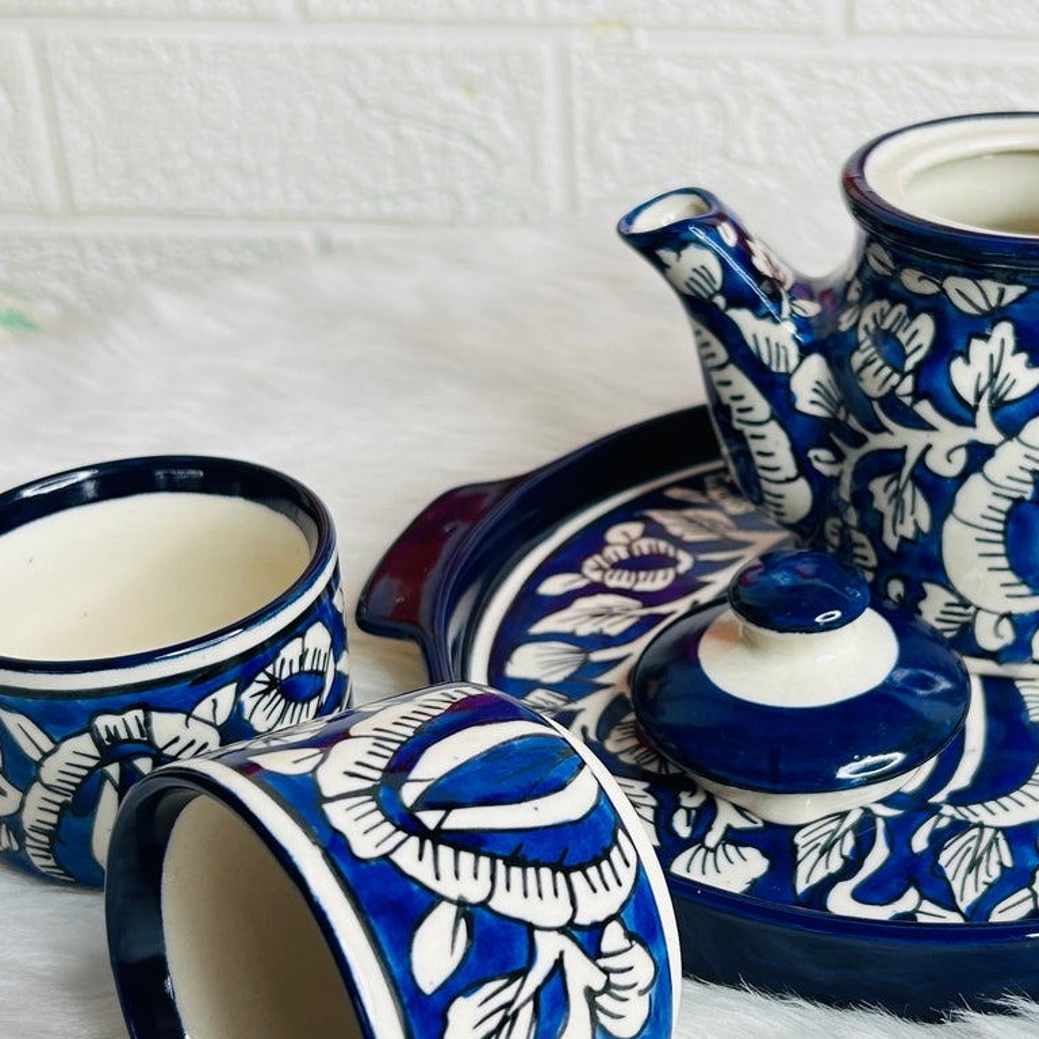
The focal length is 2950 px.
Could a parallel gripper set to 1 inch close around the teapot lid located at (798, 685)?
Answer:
No
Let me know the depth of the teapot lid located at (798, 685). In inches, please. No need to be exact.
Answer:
The distance between the lens and the teapot lid located at (798, 685) is 23 inches.
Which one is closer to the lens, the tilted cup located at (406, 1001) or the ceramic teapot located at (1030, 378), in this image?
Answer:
Comparing how far the tilted cup located at (406, 1001) and the ceramic teapot located at (1030, 378) are from the camera, the nearer is the tilted cup.
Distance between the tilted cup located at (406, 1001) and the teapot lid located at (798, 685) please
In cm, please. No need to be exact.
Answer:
The Euclidean distance from the tilted cup located at (406, 1001) to the teapot lid located at (798, 685) measures 13 centimetres.
